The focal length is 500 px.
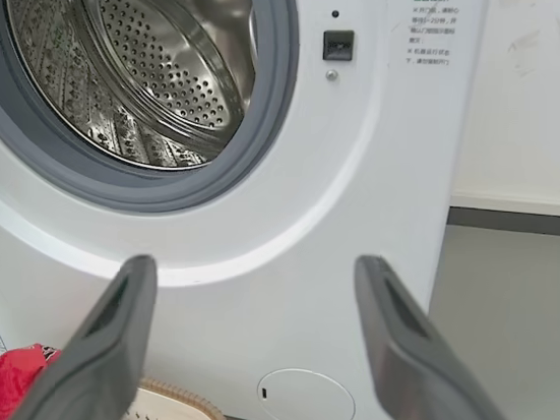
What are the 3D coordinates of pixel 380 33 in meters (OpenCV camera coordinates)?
(0.071, -0.126, 0.373)

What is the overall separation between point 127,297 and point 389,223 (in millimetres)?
359

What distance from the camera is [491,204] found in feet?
3.381

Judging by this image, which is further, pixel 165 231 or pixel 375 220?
pixel 165 231

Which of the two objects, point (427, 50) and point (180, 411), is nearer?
point (427, 50)

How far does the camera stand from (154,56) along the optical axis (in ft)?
2.661

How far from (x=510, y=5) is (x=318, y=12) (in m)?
0.632

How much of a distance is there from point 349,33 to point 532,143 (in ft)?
2.343

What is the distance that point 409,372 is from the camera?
82mm

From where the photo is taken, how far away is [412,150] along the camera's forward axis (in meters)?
0.397

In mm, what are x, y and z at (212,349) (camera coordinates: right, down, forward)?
(-78, 159, 563)

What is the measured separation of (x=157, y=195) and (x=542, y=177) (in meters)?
0.792

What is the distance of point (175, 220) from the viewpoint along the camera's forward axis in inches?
19.96

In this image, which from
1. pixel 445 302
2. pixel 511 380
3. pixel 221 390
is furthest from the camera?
pixel 445 302

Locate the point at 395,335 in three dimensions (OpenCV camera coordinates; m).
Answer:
(0.020, 0.022, 0.087)

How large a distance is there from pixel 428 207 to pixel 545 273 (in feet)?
2.069

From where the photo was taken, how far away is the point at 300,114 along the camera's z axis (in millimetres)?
425

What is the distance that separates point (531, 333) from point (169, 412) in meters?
0.580

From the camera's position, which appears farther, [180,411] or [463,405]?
[180,411]

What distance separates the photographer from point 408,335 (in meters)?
0.087

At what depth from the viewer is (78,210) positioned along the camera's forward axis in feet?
1.741

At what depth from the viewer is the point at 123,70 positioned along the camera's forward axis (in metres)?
0.831

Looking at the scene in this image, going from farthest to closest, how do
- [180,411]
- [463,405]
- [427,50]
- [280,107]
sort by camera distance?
[180,411]
[280,107]
[427,50]
[463,405]
